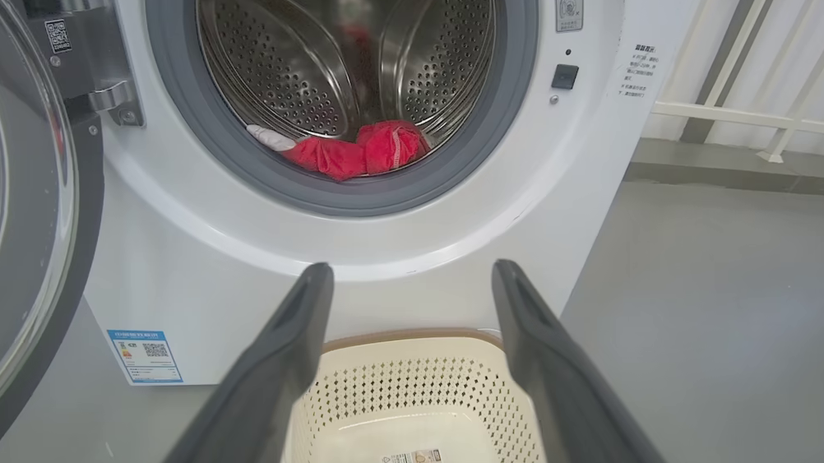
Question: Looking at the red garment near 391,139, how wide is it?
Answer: Roughly 2.8 inches.

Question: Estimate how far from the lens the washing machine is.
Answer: Roughly 12.2 inches.

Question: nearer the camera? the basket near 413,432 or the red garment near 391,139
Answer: The red garment.

